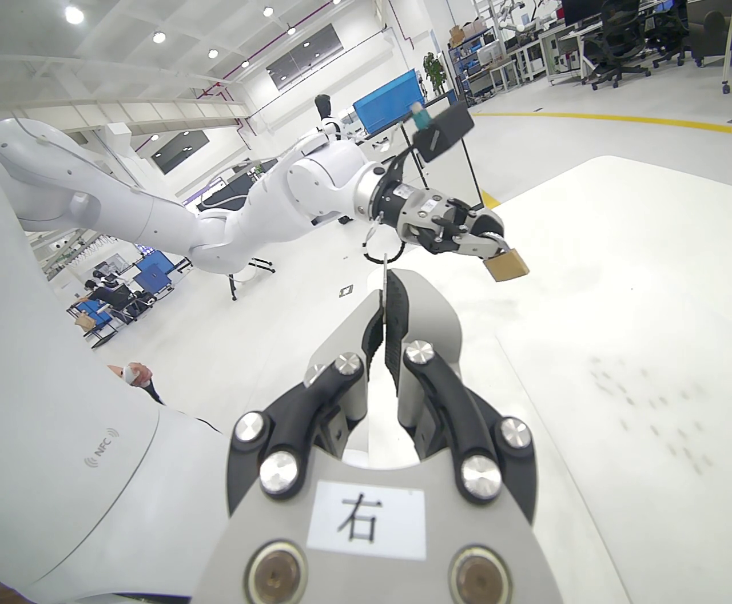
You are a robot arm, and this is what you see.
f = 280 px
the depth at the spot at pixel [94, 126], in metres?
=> Roughly 3.871 metres
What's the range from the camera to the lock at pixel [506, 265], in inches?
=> Roughly 12.7 inches
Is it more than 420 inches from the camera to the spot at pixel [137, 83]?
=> No
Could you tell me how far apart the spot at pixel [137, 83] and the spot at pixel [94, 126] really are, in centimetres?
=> Roughly 118.8 centimetres
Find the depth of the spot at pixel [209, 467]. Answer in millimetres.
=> Roughly 306 millimetres
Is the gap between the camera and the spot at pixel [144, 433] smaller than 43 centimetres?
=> Yes
